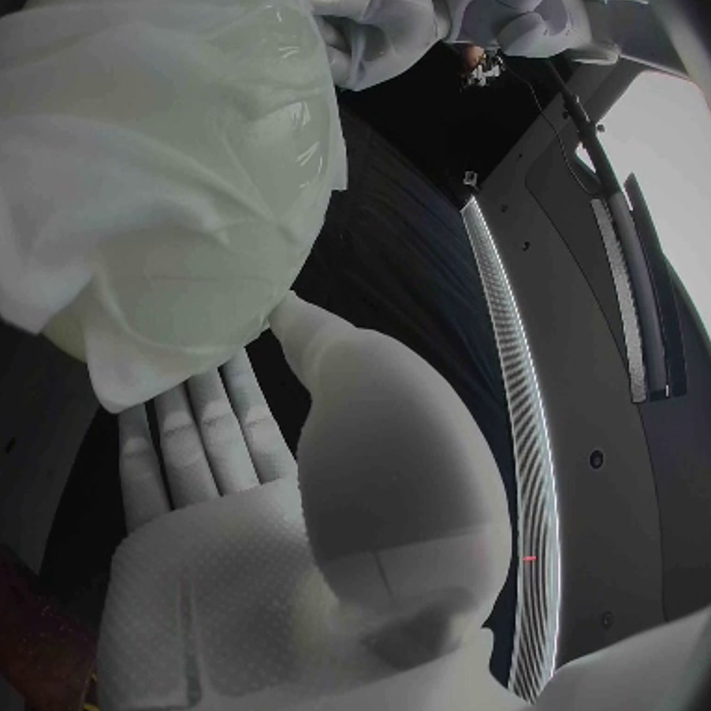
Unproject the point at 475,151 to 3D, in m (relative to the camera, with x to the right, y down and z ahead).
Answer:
(1.326, -1.703, 2.219)

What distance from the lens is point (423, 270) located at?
1.45m

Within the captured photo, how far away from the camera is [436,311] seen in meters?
1.35

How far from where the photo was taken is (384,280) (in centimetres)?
117.8

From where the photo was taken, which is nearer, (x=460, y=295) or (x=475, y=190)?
(x=460, y=295)

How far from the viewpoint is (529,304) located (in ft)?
5.12

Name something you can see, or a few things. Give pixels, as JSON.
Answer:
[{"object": "white sheet mask", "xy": [134, 123]}]

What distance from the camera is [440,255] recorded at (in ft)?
5.55

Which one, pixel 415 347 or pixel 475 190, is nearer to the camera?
pixel 415 347

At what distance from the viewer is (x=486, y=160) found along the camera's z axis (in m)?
2.24

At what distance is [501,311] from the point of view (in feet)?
5.78

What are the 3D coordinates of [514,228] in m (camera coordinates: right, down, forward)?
(1.385, -0.860, 1.855)

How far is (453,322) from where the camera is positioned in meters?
1.41

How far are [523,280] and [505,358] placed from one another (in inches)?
20.34

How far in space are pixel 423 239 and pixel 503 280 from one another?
772 millimetres

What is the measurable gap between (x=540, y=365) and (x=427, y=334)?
826 mm

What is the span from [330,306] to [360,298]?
0.537 ft

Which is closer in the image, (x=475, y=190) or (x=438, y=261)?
(x=438, y=261)
